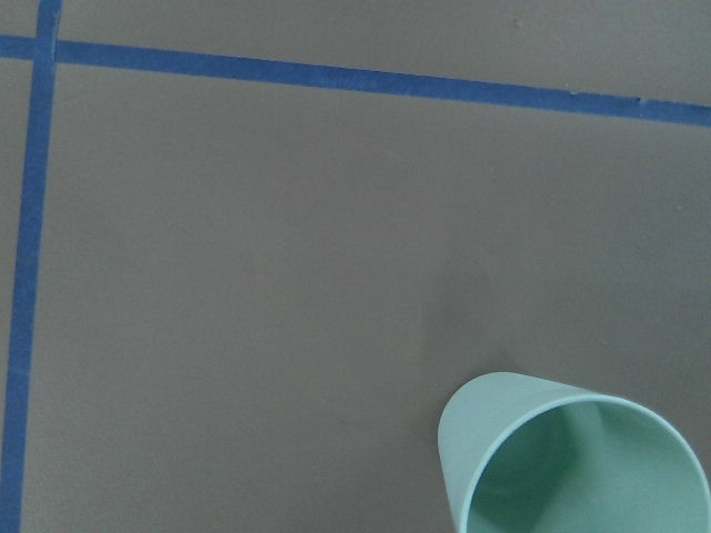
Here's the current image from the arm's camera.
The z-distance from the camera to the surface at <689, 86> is 23.5 centimetres.
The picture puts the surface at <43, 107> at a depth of 22.5 centimetres.
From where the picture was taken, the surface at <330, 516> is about 23.3 centimetres away.
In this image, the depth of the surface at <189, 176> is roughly 22.8 centimetres.
